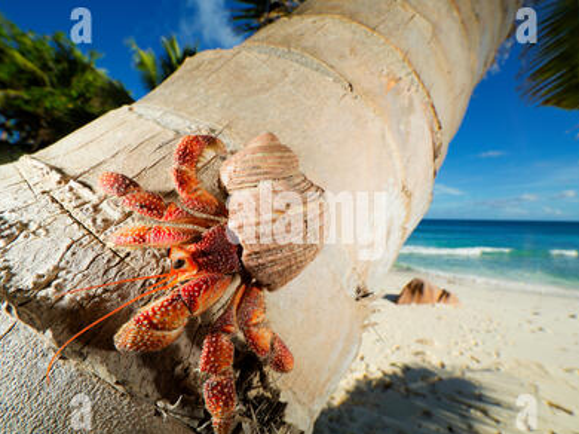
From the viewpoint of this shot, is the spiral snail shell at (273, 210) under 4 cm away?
Nope.

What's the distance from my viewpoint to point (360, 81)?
13.4 cm.

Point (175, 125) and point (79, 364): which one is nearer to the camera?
Point (79, 364).

